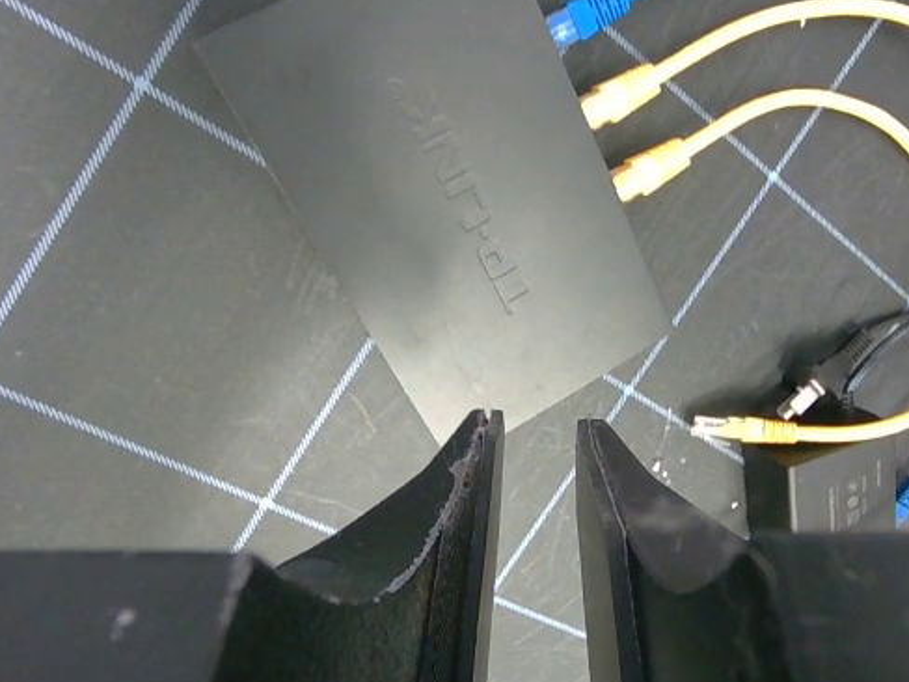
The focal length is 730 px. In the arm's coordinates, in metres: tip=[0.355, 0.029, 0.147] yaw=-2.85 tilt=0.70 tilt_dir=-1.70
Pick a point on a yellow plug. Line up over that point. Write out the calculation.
Yellow plug: pixel (619, 95)
Going straight down, the gripper lands at: (434, 321)
Gap right in the image: about 0.070 m
Gap up in the image: about 0.075 m
Image right, in the arm's axes = (cos(yaw), sin(yaw)) = (cos(-2.85), sin(-2.85)) = (-0.958, -0.287)
Image up, in the arm's axes = (-sin(yaw), cos(yaw)) = (0.287, -0.958)
Move = gap right * image right + gap up * image up = 0.070 * (-0.958, -0.287) + 0.075 * (0.287, -0.958) = (-0.046, -0.092) m
Target = tip + move = (0.355, 0.029) + (-0.046, -0.092) = (0.309, -0.063) m
Distance to move = sqrt((-0.046)^2 + (-0.092)^2) = 0.103 m
Already lined up (within 0.02 m)? 0.103 >= 0.02, so no
